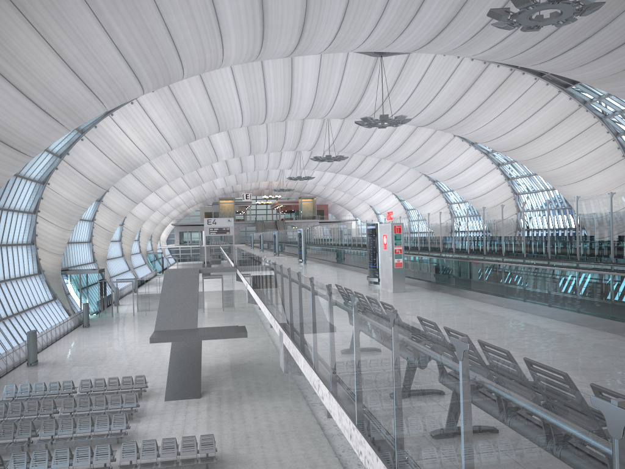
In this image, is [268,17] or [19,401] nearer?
[19,401]

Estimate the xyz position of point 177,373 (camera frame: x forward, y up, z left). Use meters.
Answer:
(23.70, -6.08, 5.89)

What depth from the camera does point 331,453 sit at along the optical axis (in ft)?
53.1

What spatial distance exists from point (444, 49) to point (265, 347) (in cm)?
2021

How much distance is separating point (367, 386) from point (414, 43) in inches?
1133

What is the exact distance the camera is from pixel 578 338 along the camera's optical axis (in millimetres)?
7619

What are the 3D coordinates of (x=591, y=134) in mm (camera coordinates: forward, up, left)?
(44795, 8309, -23059)

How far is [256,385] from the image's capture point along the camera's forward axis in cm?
2376

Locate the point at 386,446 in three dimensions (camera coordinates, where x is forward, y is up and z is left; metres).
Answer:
(3.61, -1.42, -0.50)

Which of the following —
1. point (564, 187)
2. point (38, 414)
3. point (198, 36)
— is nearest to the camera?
point (38, 414)

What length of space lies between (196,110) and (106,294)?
17.9 meters

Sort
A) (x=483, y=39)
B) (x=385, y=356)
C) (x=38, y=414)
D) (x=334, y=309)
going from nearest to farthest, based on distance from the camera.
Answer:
(x=385, y=356) → (x=334, y=309) → (x=38, y=414) → (x=483, y=39)

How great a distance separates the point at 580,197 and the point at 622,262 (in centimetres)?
168

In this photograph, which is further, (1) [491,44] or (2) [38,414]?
(1) [491,44]

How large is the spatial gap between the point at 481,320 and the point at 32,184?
35032 millimetres

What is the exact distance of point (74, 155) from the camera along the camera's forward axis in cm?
3797

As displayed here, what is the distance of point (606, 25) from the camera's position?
27.0m

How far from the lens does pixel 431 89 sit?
140ft

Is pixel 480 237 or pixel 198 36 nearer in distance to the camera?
pixel 480 237

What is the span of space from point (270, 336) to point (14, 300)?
16424 mm

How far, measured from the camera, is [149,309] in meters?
46.8

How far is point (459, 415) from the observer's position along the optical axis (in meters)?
2.51

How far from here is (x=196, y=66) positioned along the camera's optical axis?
26889 mm
